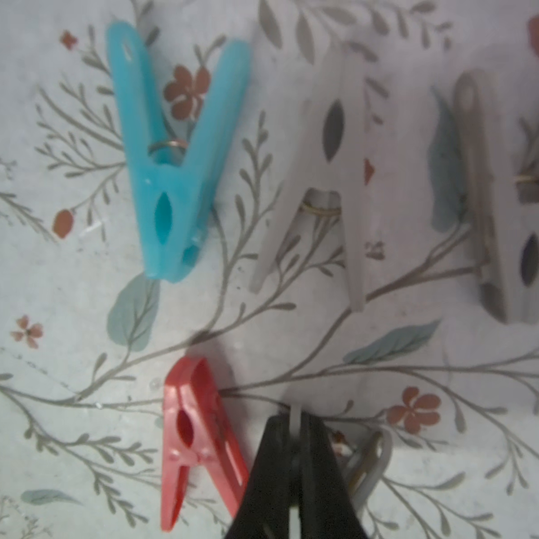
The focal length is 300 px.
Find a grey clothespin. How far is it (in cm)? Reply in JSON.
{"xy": [523, 208], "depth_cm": 6.7}
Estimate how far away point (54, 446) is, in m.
0.11
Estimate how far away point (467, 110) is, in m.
0.07
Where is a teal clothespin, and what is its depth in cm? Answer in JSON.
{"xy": [173, 189], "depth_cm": 7.2}
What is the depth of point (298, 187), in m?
0.07
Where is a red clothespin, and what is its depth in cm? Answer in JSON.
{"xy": [200, 440], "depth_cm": 8.7}
